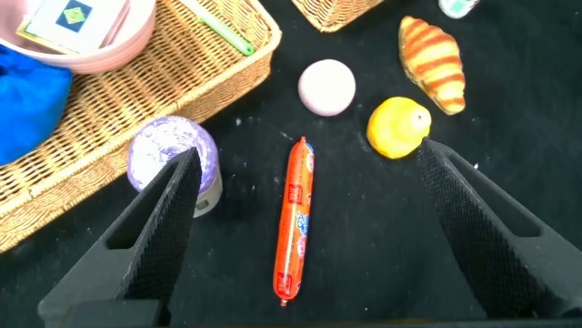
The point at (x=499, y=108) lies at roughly 43.7 centimeters from the camera.
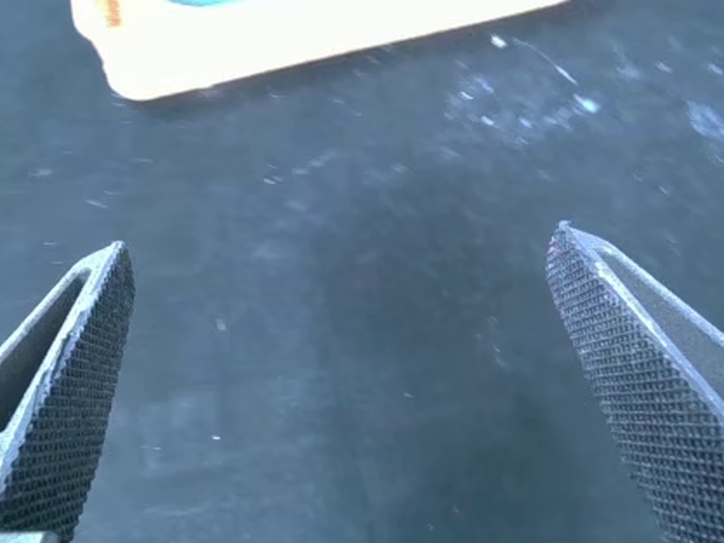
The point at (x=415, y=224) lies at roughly 40.7 centimeters from the camera.
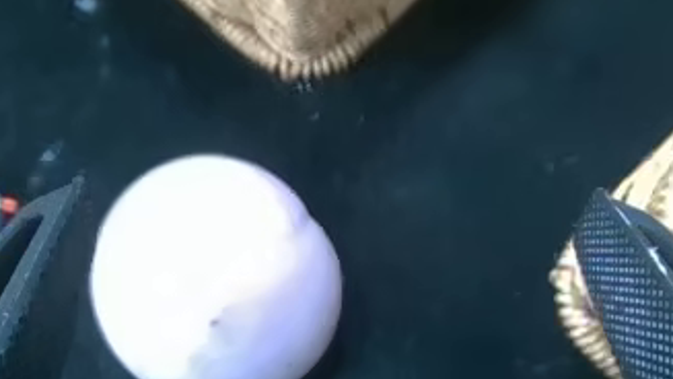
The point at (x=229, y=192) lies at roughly 17.1 centimeters from the camera.
